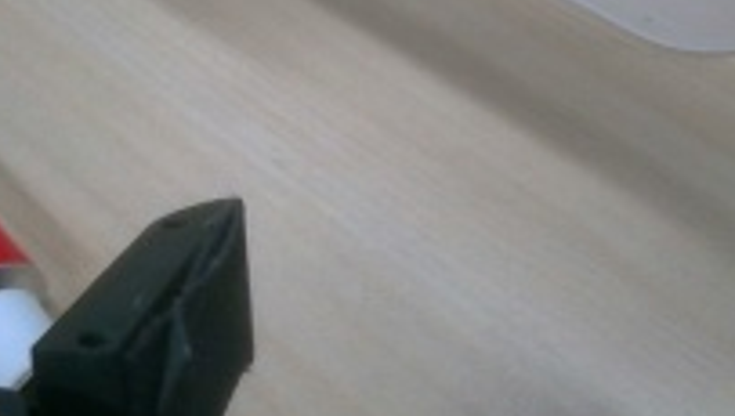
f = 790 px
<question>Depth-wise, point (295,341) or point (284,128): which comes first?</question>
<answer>point (295,341)</answer>
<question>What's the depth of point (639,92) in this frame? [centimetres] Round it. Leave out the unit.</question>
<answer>16</answer>
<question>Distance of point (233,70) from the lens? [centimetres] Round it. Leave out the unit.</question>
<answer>17</answer>
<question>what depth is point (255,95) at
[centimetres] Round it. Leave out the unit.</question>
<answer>17</answer>
